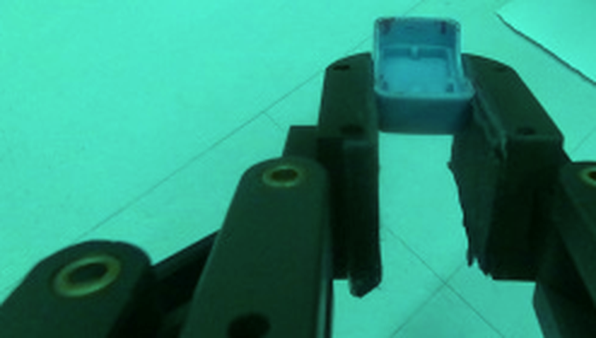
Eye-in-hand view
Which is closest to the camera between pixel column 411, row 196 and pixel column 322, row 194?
pixel column 322, row 194
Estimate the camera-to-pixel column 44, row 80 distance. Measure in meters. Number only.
0.225
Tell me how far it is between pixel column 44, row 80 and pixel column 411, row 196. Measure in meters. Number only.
0.154
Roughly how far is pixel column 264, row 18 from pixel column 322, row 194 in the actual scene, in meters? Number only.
0.169
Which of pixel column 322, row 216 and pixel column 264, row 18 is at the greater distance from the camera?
pixel column 264, row 18
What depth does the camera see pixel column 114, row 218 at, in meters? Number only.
0.186
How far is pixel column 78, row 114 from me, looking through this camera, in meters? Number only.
0.213
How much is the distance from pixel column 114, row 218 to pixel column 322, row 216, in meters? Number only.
0.131
